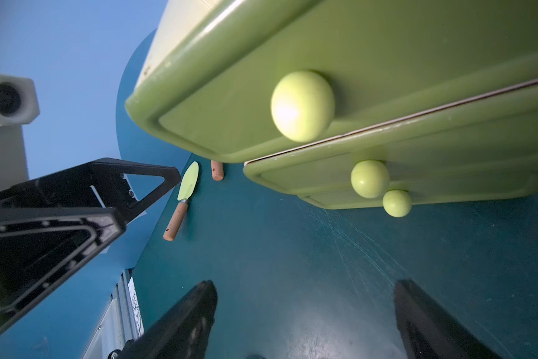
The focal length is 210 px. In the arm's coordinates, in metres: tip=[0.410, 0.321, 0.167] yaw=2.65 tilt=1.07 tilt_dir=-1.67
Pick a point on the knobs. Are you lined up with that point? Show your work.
Knobs: pixel (368, 178)
Spot straight below the gripper: (388, 296)
Gap right in the image ≈ 0.032 m (as if seen from straight overhead; perspective puts the point's pixel left of the landing spot)
Gap up in the image ≈ 0.057 m
Image right, in the arm's axes = (cos(yaw), sin(yaw)) = (cos(2.65), sin(2.65)) = (-0.882, 0.472)
Image up, in the arm's axes = (-sin(yaw), cos(yaw)) = (-0.472, -0.882)
Move = gap right · image right + gap up · image up = 0.032 · (-0.882, 0.472) + 0.057 · (-0.472, -0.882) = (-0.055, -0.035) m
Goal = tip + move = (0.410, 0.321) + (-0.055, -0.035) = (0.355, 0.286) m
Length of the move = √((-0.055)² + (-0.035)²) = 0.065 m
Lined up (within 0.02 m)? 0.065 ≥ 0.02, so no
